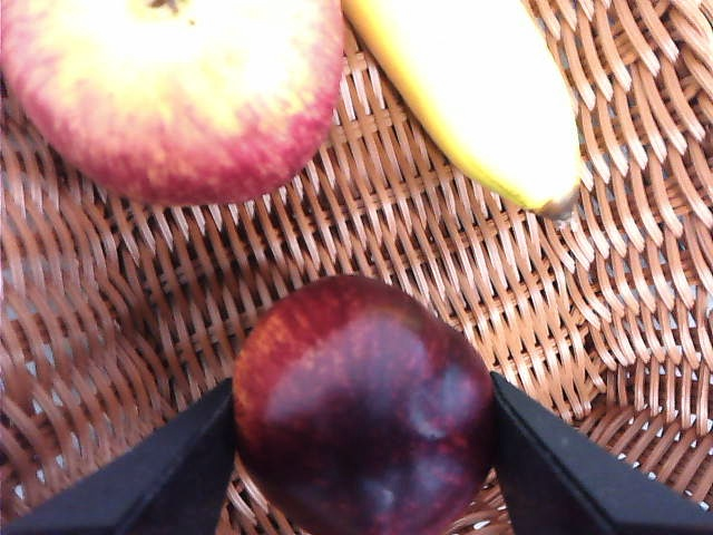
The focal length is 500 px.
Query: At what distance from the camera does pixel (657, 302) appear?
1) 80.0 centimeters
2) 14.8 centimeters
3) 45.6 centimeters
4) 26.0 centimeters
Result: 2) 14.8 centimeters
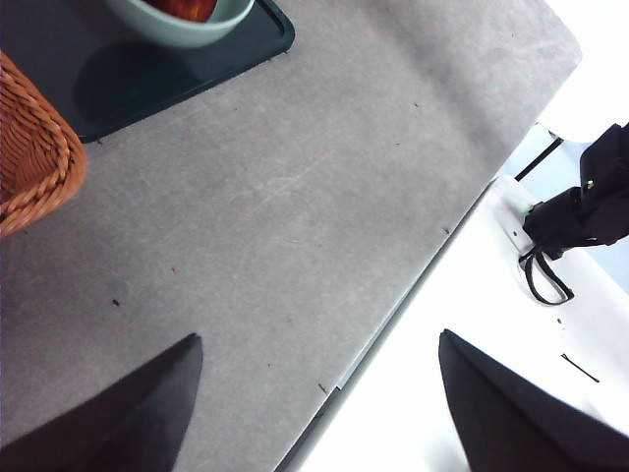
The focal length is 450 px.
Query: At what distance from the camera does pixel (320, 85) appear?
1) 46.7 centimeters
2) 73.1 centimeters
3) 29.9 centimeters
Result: 1) 46.7 centimeters
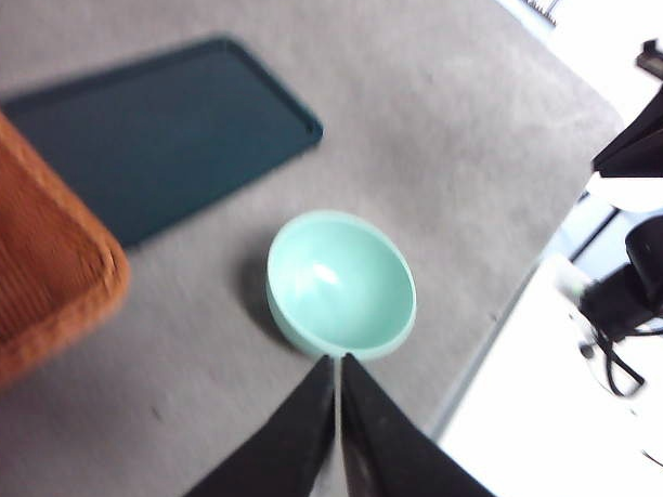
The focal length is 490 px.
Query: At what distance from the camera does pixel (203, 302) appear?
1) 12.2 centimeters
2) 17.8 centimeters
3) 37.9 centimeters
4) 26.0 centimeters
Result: 3) 37.9 centimeters
